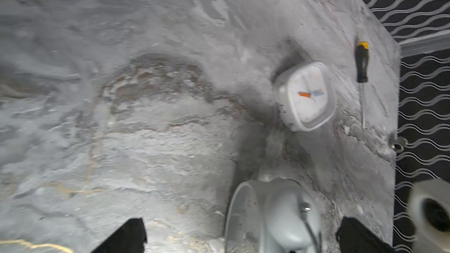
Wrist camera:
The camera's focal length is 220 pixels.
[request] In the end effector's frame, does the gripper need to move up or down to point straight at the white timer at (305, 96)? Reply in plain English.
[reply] For pointing at the white timer at (305, 96), the required vertical shift in the gripper's own frame is down.
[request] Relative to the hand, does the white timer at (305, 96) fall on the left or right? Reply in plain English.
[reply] The white timer at (305, 96) lies to the gripper's right.
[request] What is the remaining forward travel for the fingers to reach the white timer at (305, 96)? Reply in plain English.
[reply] Along where the gripper points, the separation between its tips and the white timer at (305, 96) is 9.4 inches.
